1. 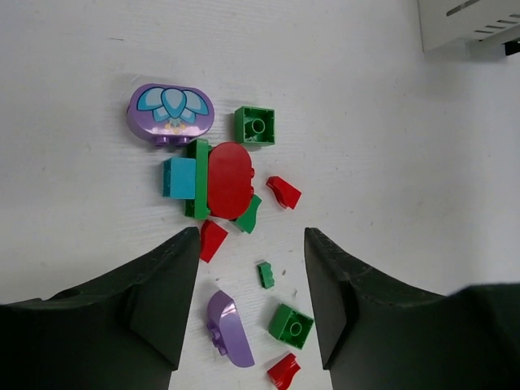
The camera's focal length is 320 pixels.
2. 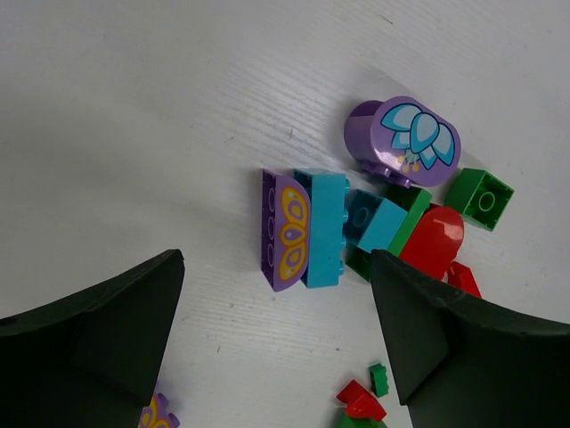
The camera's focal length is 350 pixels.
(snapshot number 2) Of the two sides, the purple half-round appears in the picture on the right.
